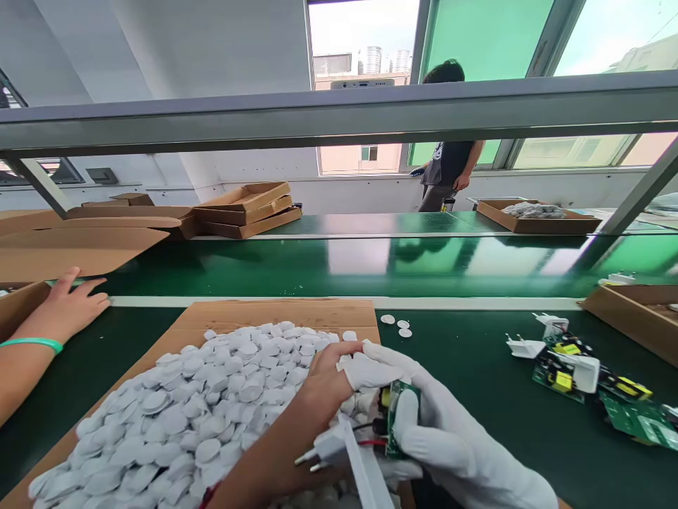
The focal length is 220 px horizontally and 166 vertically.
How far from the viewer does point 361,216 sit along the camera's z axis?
1.294 meters

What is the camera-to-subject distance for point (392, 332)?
0.398m

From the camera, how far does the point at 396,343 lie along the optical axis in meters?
0.381

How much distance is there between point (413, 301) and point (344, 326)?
0.158m

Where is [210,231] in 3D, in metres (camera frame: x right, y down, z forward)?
(-0.587, -0.138, 0.991)

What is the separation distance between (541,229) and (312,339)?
1.955 metres

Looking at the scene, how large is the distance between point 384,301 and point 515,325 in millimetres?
230

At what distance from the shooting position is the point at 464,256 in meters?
3.266

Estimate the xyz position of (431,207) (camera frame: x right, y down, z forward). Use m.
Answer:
(0.717, -0.484, 1.738)

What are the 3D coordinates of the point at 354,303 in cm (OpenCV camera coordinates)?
(3.1, 13.2, 44.9)

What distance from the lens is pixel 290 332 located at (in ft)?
1.151

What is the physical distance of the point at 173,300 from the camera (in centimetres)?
49.6

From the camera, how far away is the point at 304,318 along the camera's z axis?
42.6 cm

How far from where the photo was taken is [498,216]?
37.96 inches

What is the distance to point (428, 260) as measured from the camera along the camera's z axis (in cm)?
283.2
